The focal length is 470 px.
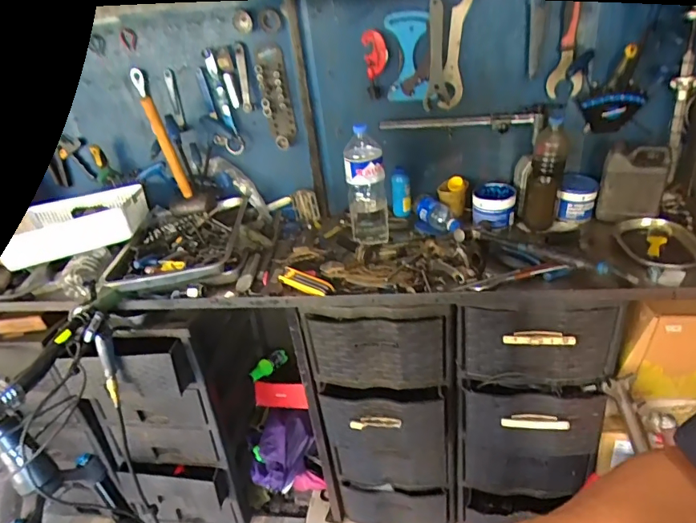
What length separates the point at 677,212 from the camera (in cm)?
109.6

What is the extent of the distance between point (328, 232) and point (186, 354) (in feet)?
1.554

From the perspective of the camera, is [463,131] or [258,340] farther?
[258,340]

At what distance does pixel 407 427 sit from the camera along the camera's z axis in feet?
3.674

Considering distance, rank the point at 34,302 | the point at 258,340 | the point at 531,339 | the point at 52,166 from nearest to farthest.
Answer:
the point at 531,339 < the point at 34,302 < the point at 52,166 < the point at 258,340

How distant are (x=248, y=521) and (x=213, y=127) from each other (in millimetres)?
1173

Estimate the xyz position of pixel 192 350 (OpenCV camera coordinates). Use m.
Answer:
(-0.389, 0.223, 1.179)

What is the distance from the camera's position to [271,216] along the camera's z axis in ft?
4.410

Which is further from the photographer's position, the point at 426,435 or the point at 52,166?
the point at 52,166

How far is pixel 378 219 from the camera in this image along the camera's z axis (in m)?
1.185

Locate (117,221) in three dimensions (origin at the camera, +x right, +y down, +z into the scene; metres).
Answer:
(-0.569, -0.098, 1.165)

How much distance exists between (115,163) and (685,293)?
1398 millimetres

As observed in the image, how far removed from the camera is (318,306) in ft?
3.336

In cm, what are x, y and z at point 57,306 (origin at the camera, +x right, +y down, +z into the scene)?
(-70.6, 11.0, 114.8)

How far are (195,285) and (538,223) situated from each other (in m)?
0.824

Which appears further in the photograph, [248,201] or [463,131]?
[248,201]

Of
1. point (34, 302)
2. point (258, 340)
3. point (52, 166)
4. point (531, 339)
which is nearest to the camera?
point (531, 339)

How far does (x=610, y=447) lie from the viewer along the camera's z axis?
1.134 m

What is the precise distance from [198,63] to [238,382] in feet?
2.976

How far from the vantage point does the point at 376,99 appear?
1160 millimetres

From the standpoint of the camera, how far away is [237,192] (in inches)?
51.80

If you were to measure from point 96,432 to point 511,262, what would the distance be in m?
1.195

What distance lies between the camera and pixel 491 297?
0.942 meters
